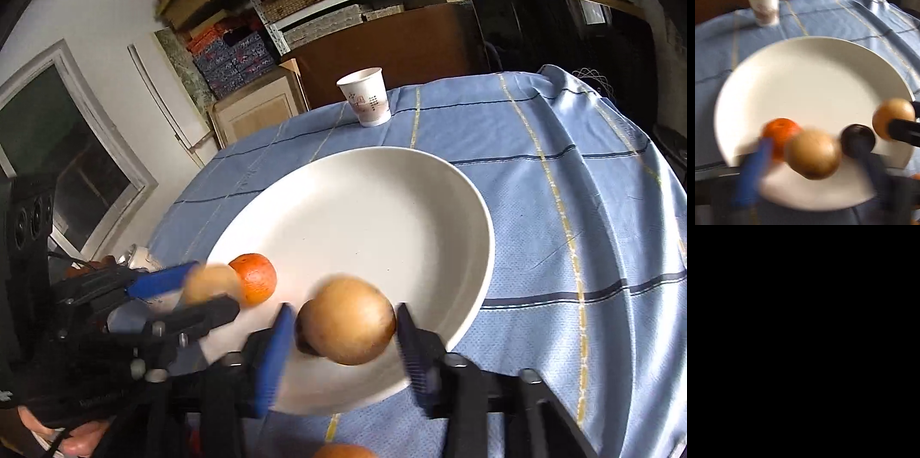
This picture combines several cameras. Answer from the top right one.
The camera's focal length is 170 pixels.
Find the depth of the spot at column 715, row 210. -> Around 2.2 in
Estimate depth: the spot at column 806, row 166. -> Around 5.4 in
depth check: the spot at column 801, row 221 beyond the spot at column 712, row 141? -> Nope
